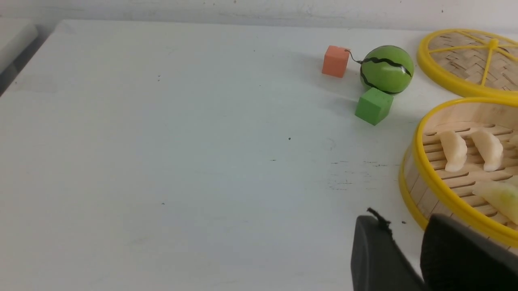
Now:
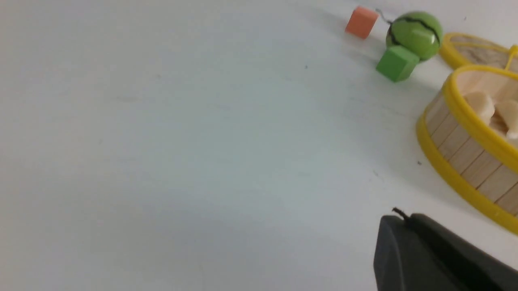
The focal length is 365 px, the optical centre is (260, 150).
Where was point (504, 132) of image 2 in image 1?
[481, 165]
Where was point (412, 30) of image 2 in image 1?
[382, 68]
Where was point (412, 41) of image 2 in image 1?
[384, 79]
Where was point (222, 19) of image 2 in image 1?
[205, 108]
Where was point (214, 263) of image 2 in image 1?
out of view
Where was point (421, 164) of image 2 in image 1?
[405, 222]
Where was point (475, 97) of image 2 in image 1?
[447, 138]
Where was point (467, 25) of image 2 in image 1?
[445, 18]
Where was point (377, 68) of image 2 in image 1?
[355, 113]
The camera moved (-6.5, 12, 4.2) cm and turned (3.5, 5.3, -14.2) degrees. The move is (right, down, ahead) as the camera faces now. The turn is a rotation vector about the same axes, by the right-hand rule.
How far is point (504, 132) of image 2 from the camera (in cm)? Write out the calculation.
In image 1: (481, 165)
Lens distortion: small
Corrected for the turn = (481, 165) rotated by (-3.5, -5.3, 14.2) degrees = (427, 234)
Parallax in y = 234 - 132 = 102 px
Pixels from centre = 234 - 150 = 84 px
Depth = (focal length × move down - pixels from centre × move ahead) / parallax = (365 × 12 - 84 × 4.2) / 102 = (4380 - 352.8) / 102 = 4027.2 / 102 = 39.5 cm
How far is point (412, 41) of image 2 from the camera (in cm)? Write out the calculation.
In image 1: (384, 79)
Lens distortion: small
Corrected for the turn = (384, 79) rotated by (-3.5, -5.3, 14.2) degrees = (357, 131)
Parallax in y = 131 - 41 = 90 px
Pixels from centre = 131 - 150 = -19 px
Depth = (focal length × move down - pixels from centre × move ahead) / parallax = (365 × 12 - (-19) × 4.2) / 90 = (4380 - (-79.8)) / 90 = 4459.8 / 90 = 49.6 cm
